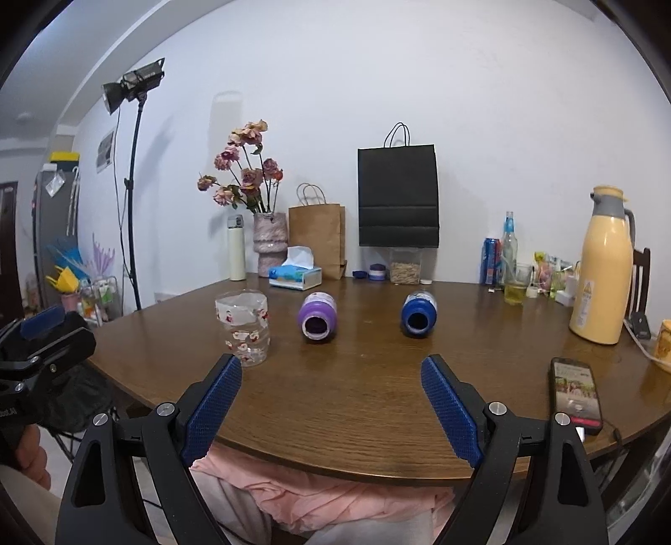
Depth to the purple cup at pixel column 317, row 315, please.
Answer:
38.4cm
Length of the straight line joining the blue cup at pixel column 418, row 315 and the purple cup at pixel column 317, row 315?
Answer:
16.5cm
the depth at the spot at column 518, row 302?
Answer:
55.8cm
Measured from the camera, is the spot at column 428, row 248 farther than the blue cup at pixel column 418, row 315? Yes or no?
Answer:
yes
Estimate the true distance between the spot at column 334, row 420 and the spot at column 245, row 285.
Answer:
65.5cm
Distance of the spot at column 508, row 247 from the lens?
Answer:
72.0cm
